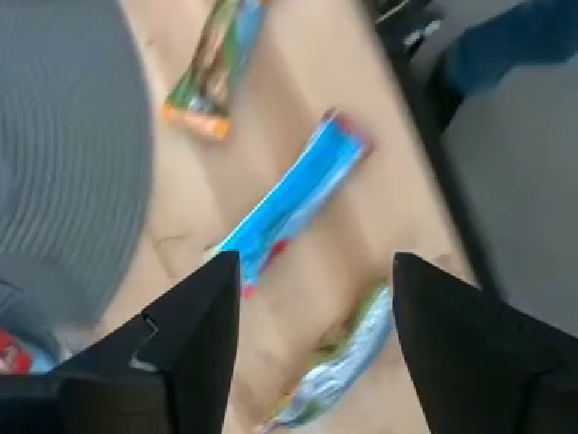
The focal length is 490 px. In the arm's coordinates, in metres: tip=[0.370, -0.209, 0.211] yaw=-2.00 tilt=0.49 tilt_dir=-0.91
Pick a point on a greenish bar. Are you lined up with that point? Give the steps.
Greenish bar: pixel (331, 355)
Going straight down, the gripper lands at: (216, 244)
Offset right in the picture ≈ 0.069 m
Offset up in the picture ≈ -0.070 m
Picture right, in the arm's axes = (cos(yaw), sin(yaw)) = (cos(-2.00), sin(-2.00)) = (-0.416, -0.909)
Picture up, in the arm's axes = (-sin(yaw), cos(yaw)) = (0.909, -0.416)
Move = offset right * picture right + offset up * picture up = 0.069 * (-0.416, -0.909) + (-0.070) * (0.909, -0.416) = (-0.092, -0.034) m
Goal = tip + move = (0.370, -0.209) + (-0.092, -0.034) = (0.278, -0.243) m
Length of the move = sqrt((-0.092)^2 + (-0.034)^2) = 0.098 m
Lined up (within 0.02 m)? 0.098 >= 0.02, so no
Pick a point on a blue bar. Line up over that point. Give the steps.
Blue bar: pixel (292, 206)
Going straight down, the gripper lands at: (216, 244)
Offset right in the picture ≈ 0.041 m
Offset up in the picture ≈ 0.022 m
Picture right, in the arm's axes = (cos(yaw), sin(yaw)) = (cos(-2.00), sin(-2.00)) = (-0.416, -0.909)
Picture up, in the arm's axes = (-sin(yaw), cos(yaw)) = (0.909, -0.416)
Move = offset right * picture right + offset up * picture up = 0.041 * (-0.416, -0.909) + 0.022 * (0.909, -0.416) = (0.003, -0.046) m
Goal = tip + move = (0.370, -0.209) + (0.003, -0.046) = (0.373, -0.255) m
Length of the move = sqrt(0.003^2 + (-0.046)^2) = 0.046 m
Lined up to begin with (within 0.02 m)? 0.046 >= 0.02, so no
